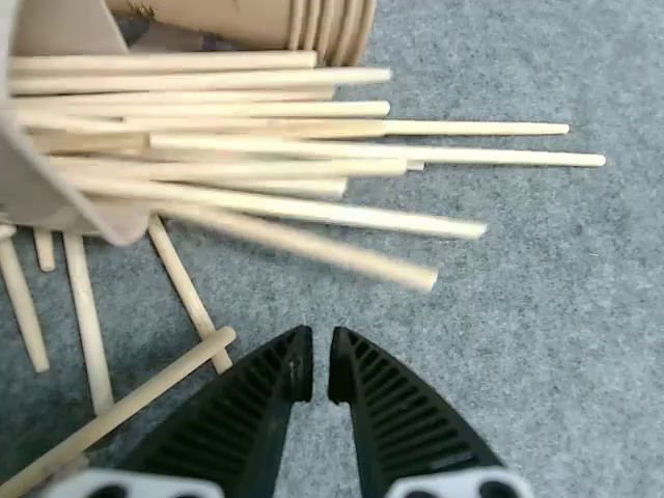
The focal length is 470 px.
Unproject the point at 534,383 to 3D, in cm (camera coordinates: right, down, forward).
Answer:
(6.8, 4.8, 16.8)

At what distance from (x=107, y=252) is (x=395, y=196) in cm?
11.0

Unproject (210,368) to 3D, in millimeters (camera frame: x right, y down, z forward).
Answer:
(-44, 39, 155)

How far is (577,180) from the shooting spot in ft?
0.689

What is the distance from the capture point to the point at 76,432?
14.2 cm

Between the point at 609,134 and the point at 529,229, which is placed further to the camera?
the point at 609,134

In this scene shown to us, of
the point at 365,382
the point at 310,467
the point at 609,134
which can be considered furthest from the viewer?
the point at 609,134

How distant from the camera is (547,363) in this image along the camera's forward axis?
17.2 centimetres

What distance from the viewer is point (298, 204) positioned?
0.171 meters

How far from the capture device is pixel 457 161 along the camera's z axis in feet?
0.667

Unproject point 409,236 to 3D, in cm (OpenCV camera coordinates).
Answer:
(2.6, -0.5, 18.5)

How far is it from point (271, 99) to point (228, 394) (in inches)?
4.80

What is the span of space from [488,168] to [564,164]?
37 millimetres

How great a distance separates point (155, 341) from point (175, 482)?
9.0 centimetres

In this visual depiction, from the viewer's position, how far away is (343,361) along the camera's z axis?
0.381 feet

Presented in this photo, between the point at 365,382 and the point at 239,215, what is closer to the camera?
the point at 365,382

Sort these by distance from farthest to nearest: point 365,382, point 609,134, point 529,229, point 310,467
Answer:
1. point 609,134
2. point 529,229
3. point 310,467
4. point 365,382

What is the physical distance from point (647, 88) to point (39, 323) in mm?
292

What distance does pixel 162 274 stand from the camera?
0.541 ft

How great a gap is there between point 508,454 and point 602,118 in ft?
0.545

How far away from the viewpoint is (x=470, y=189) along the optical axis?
199 millimetres

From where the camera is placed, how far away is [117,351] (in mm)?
153
